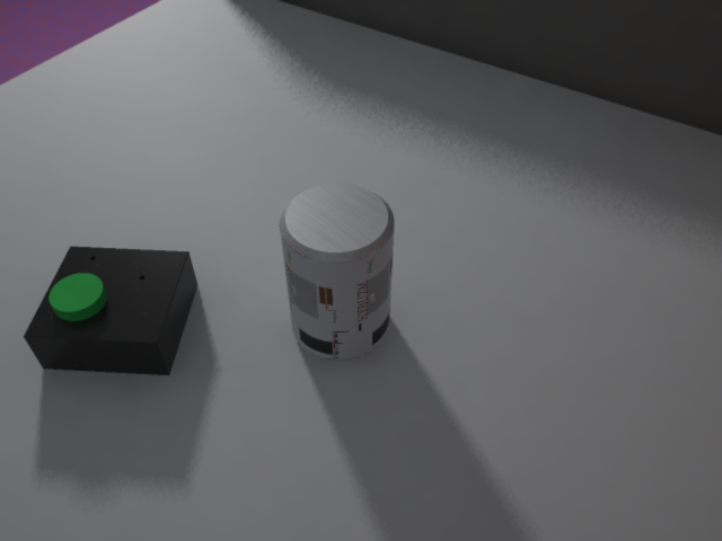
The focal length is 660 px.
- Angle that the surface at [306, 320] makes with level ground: 90 degrees
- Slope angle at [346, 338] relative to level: 90 degrees
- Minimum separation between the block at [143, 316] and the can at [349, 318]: 8 centimeters
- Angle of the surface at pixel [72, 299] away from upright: 90 degrees
